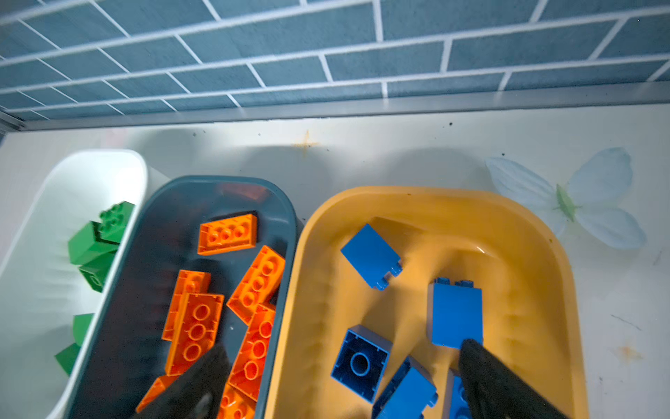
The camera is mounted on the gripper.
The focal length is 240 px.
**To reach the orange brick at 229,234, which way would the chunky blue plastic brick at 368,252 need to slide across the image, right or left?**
Left

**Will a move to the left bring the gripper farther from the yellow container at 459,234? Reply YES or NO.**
YES

